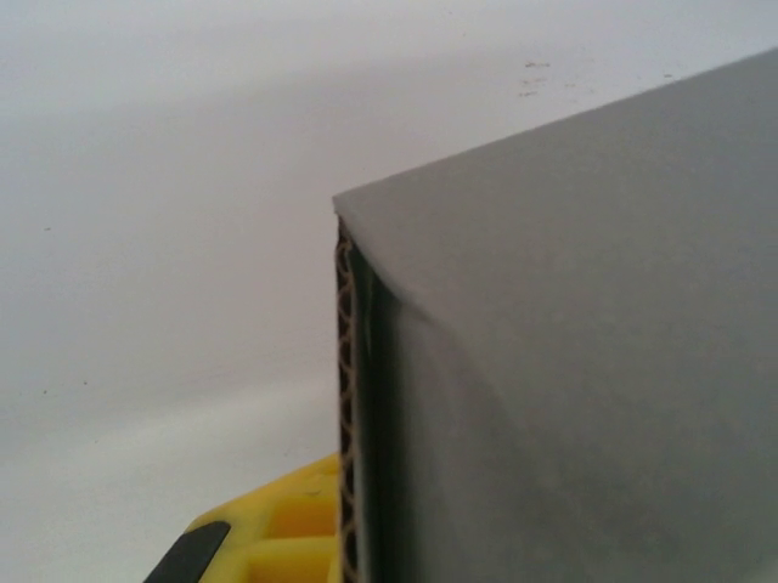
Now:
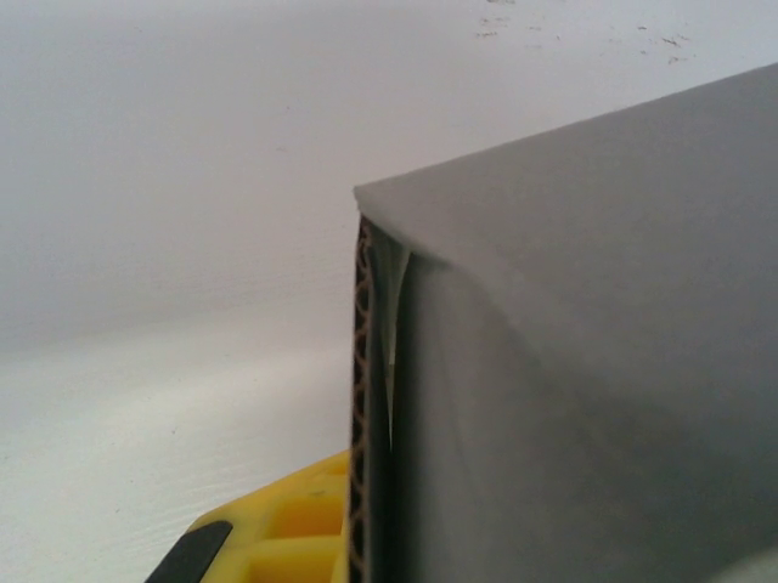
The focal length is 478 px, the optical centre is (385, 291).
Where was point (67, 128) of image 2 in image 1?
[186, 198]
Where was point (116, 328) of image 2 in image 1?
[232, 363]
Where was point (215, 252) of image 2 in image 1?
[312, 293]
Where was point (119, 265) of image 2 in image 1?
[233, 309]
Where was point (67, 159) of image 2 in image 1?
[187, 223]
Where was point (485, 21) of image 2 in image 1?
[525, 83]
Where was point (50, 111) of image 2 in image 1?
[173, 185]
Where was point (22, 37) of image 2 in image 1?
[151, 130]
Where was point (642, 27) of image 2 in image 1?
[667, 75]
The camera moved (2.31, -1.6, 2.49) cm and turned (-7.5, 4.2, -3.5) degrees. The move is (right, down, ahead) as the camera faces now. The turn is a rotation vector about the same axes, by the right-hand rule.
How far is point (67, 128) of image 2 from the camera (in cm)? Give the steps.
Same point in image 1: (186, 198)
Lens distortion: small
Corrected for the turn = (186, 198) rotated by (7.5, -4.2, 3.5) degrees = (144, 112)
Disparity in x = 144 - 67 = 77 px
Pixels from centre = 144 - 385 = -241 px
Depth = (focal length * move right - pixels from centre * move ahead) / disparity = (478 * 2.31 - (-241) * 2.49) / 77 = (1104.18 - (-600.09)) / 77 = 1704.27 / 77 = 22.1 cm
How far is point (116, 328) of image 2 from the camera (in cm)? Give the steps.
Same point in image 1: (232, 363)
Lens distortion: small
Corrected for the turn = (232, 363) rotated by (7.5, -4.2, 3.5) degrees = (192, 290)
Disparity in x = 192 - 116 = 76 px
Pixels from centre = 192 - 385 = -193 px
Depth = (focal length * move right - pixels from centre * move ahead) / disparity = (478 * 2.31 - (-193) * 2.49) / 76 = (1104.18 - (-480.57)) / 76 = 1584.75 / 76 = 20.9 cm
